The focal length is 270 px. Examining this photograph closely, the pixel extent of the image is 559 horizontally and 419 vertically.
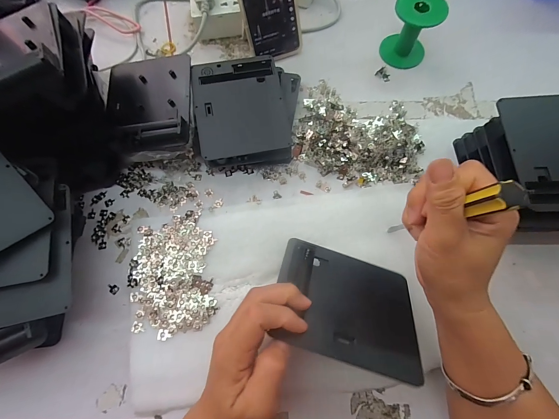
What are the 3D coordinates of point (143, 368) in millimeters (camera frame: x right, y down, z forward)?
(-143, 168, 281)

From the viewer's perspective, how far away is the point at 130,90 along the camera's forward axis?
35.4 cm

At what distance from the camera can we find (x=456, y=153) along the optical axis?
36.4 cm

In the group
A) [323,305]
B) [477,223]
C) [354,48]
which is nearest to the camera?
[477,223]

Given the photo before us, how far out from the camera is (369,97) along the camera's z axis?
1.307ft

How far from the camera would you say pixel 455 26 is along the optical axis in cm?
44.9

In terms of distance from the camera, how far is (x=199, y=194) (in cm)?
35.1

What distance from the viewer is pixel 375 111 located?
1.282 feet

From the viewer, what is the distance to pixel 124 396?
0.28 meters

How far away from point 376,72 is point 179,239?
37.7 centimetres

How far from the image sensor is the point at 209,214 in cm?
33.4

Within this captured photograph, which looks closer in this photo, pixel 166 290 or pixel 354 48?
pixel 166 290

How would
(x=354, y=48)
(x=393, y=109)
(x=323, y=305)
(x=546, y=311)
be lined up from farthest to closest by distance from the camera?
1. (x=354, y=48)
2. (x=393, y=109)
3. (x=546, y=311)
4. (x=323, y=305)

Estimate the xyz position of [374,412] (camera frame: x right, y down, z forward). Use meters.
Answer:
(0.097, 0.207, 0.271)

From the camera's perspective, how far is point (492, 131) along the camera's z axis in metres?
0.30

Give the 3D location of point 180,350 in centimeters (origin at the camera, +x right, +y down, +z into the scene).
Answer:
(-10.7, 15.1, 28.6)

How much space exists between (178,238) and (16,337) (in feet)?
0.53

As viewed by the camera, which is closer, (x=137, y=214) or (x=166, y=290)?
(x=166, y=290)

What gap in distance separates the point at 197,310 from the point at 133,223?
0.14 meters

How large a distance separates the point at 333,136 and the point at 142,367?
0.35 metres

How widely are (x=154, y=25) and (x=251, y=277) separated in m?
0.45

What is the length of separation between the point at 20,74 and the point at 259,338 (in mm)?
295
